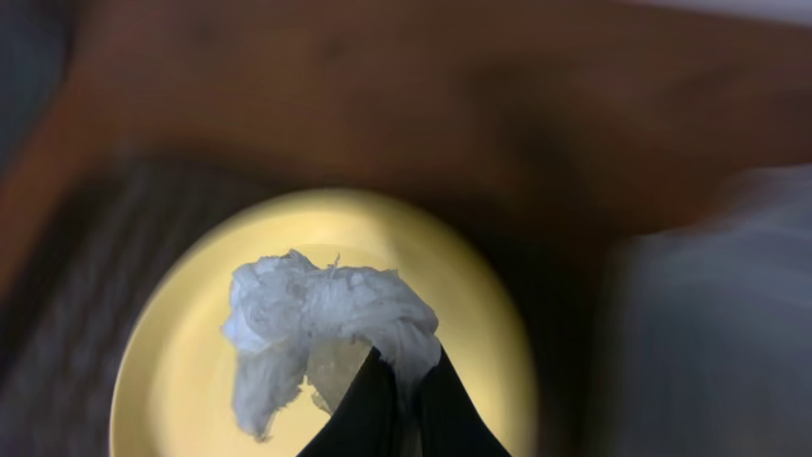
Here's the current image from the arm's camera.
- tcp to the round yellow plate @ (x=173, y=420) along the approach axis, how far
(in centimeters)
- 7.5 cm.
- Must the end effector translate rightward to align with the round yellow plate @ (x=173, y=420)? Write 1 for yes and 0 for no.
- 0
